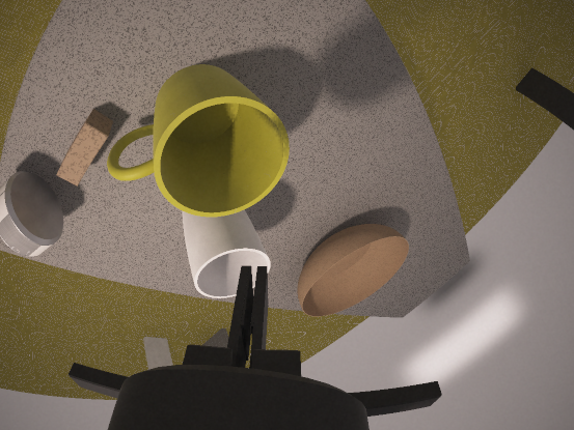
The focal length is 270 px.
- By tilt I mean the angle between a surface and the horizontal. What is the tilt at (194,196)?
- 90 degrees
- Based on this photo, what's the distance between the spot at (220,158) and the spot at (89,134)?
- 13 cm
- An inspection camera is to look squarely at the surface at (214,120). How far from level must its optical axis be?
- 90 degrees
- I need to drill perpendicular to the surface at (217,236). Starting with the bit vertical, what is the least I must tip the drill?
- 90 degrees
